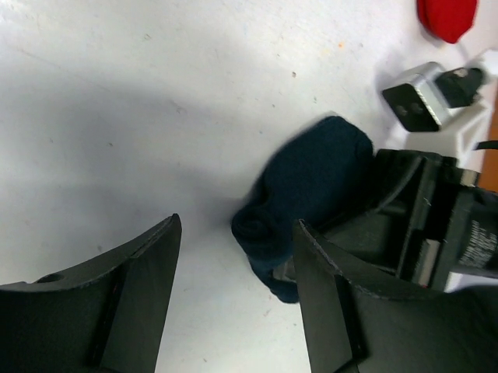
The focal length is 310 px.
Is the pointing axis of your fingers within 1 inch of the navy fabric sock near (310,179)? Nope
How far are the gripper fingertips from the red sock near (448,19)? About 9.5 inches
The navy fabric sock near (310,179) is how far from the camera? About 7.8 inches
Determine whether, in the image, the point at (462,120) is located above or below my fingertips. Above
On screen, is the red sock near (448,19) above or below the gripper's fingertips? Above
